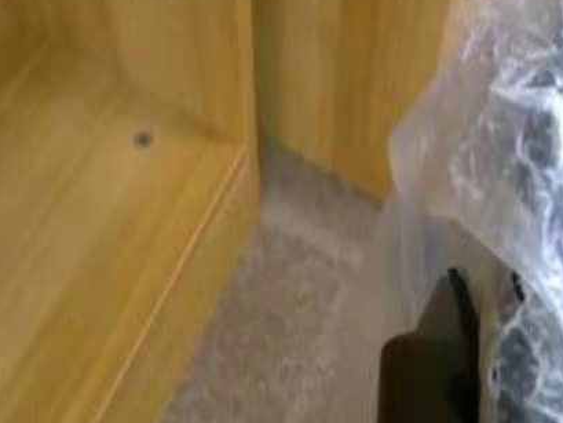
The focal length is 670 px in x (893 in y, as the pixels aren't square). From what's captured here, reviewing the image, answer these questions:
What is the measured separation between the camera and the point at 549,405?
101 millimetres

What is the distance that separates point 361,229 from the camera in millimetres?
634

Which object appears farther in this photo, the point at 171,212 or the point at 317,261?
the point at 317,261

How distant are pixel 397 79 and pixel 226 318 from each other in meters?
0.209

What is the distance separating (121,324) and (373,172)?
25.0cm

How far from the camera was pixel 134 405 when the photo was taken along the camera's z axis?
50.5cm

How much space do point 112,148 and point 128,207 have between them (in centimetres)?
4.5

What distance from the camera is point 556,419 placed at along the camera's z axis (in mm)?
99

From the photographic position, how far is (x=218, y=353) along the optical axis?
0.580 meters

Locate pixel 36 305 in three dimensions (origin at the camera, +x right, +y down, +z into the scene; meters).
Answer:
(-0.165, 0.050, 0.500)

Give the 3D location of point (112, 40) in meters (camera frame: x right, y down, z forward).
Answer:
(-0.128, -0.097, 0.577)

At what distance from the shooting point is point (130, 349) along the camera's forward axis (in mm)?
484

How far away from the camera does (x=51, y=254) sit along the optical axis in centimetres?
51.9

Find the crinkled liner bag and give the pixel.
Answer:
(540, 145)

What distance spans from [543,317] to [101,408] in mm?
403

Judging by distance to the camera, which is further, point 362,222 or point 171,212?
point 362,222

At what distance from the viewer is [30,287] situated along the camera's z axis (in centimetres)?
50.6

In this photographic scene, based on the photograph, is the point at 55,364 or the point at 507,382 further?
the point at 55,364
